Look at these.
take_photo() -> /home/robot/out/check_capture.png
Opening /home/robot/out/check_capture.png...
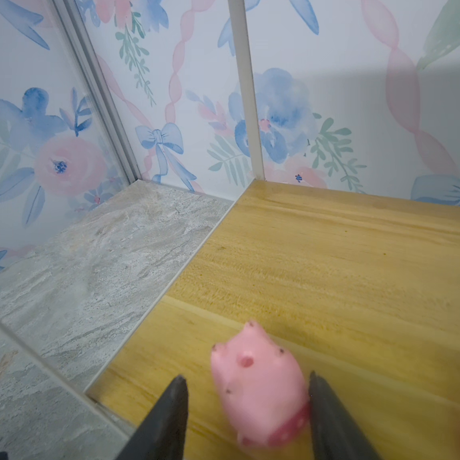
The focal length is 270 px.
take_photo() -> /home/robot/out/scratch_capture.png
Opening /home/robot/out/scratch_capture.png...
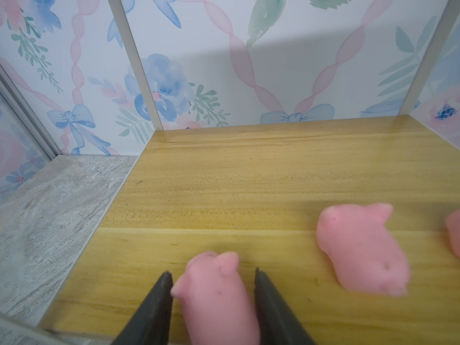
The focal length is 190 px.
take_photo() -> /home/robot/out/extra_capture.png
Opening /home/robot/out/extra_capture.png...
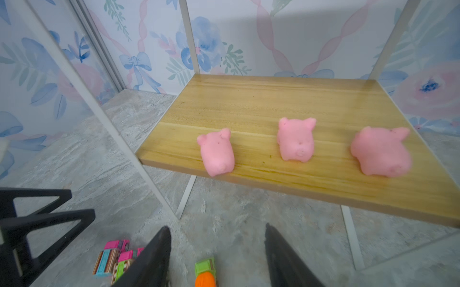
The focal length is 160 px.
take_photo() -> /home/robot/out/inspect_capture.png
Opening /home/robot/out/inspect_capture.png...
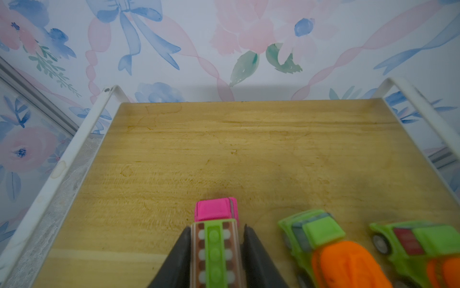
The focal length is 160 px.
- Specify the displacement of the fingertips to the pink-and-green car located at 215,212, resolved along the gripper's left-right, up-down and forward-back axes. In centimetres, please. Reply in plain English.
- For the jaws to reach the pink-and-green car located at 215,212, they need to travel 0.0 cm to the left, 1.8 cm up and 0.0 cm forward.
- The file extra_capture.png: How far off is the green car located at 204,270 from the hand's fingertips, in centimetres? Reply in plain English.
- The green car located at 204,270 is located 16.5 cm from the end effector's fingertips.
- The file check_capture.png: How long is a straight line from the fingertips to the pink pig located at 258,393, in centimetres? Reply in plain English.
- Measured at the fingertips, my distance to the pink pig located at 258,393 is 1.6 cm.
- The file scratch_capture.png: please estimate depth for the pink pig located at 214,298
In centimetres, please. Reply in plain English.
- The pink pig located at 214,298 is at a depth of 8.0 cm.
